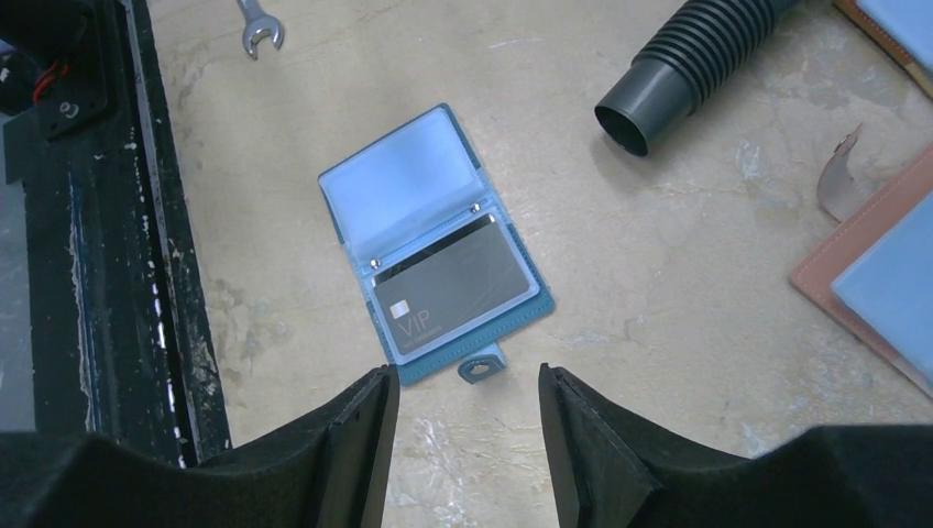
Operator: How far off is the grey credit card at pixel 461,279 from whoever took this picture?
(1) 171 millimetres
(2) 282 millimetres
(3) 467 millimetres
(4) 103 millimetres
Robot: 2
Operator: Could you tell me how long the grey credit card at pixel 461,279 is in the real world?
(1) 132 millimetres
(2) 88 millimetres
Robot: 2
Operator: How wide should I open the fingers to get around the grey credit card at pixel 461,279?
(1) 53 millimetres
(2) 109 millimetres
Robot: 1
